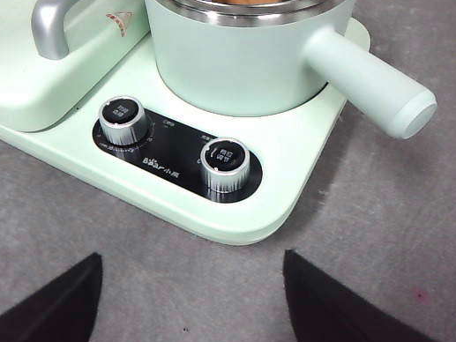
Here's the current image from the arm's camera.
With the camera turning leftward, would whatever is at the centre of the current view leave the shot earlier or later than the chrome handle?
earlier

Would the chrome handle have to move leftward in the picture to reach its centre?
no

